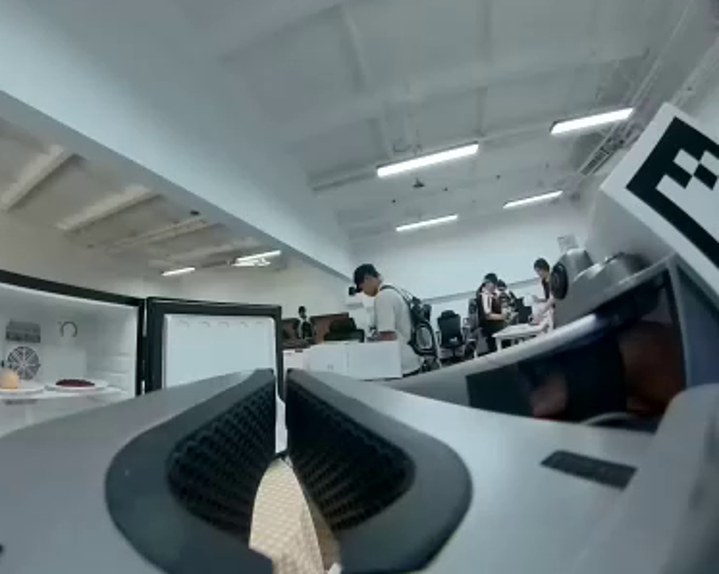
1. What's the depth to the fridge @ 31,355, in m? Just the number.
0.410
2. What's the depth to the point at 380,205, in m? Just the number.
5.625
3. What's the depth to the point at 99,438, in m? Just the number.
0.049
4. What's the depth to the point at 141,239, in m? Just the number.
4.318
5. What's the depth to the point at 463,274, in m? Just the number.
6.411
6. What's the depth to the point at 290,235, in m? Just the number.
3.536
